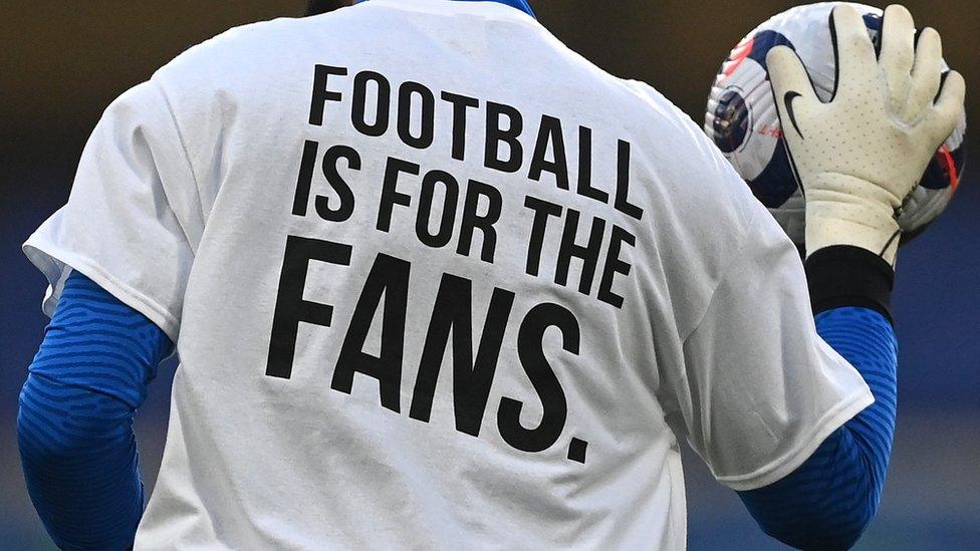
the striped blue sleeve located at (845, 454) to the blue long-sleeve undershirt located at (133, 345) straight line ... 57.1 centimetres
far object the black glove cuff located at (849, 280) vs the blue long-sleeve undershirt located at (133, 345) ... the black glove cuff
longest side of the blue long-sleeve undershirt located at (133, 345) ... 65.0 centimetres
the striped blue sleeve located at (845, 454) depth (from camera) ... 175.2 centimetres
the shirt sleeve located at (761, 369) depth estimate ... 172.2 centimetres
